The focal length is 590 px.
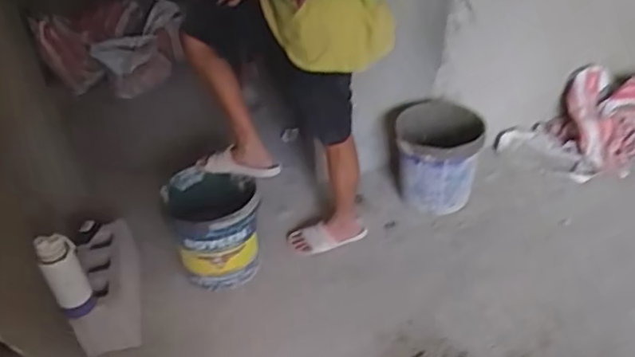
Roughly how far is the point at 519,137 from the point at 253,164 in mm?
1070

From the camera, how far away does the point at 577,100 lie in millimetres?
2138

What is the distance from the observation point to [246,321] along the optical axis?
5.714ft

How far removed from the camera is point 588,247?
1.76 metres

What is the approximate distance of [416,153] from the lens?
6.160 feet

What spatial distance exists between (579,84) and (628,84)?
162 millimetres

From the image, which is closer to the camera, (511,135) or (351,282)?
(351,282)

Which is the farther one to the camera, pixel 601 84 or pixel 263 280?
pixel 601 84

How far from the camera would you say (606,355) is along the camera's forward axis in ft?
5.10

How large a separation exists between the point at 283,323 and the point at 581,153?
1253 mm

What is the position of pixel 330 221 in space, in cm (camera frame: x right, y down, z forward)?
(4.6, 15.1, 205.4)

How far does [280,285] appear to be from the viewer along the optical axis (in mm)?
1789

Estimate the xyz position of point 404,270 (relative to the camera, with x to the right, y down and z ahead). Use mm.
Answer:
(268, 282, 1817)

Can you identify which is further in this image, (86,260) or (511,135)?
(511,135)

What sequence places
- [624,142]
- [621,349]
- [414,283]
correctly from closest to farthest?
[621,349] → [414,283] → [624,142]

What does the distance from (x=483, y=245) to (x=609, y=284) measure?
0.39m

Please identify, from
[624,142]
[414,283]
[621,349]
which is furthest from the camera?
[624,142]

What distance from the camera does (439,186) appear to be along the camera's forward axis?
191.8 centimetres

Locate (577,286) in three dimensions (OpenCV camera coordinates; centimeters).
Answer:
(73.9, 30.7, 168.1)

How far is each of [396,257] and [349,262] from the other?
0.14 m

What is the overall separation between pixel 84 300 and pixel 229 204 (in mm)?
464

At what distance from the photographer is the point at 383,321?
66.96 inches

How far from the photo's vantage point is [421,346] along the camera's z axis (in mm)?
1641
